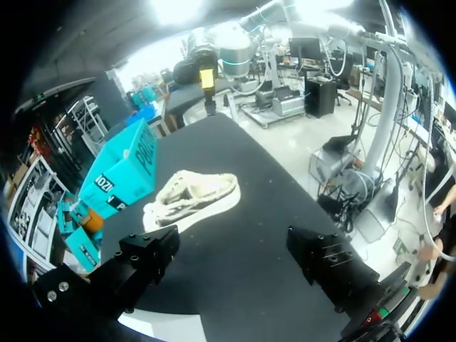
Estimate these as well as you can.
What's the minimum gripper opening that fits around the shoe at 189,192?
Roughly 124 millimetres.
